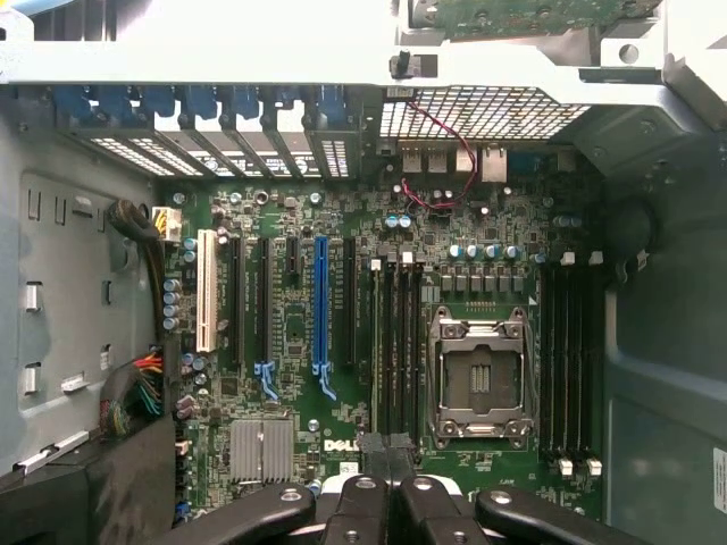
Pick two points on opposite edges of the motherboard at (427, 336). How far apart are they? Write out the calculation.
True span ≈ 30.6 cm
Edge pixels: (179, 338), (598, 335)
Apparent span = √((598 - 179)² + (338 - 335)²) = 419 px
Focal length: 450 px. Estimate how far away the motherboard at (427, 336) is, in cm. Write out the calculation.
Distance from the camera = focal length · true span / apparent span = 450 · 30.6 / 419 = 32.9 cm
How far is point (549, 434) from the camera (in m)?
0.324
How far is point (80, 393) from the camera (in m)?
0.242
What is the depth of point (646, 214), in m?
0.275
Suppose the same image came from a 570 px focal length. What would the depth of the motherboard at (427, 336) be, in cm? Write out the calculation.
Distance from the camera = focal length · true span / apparent span = 570 · 30.6 / 419 = 41.6 cm
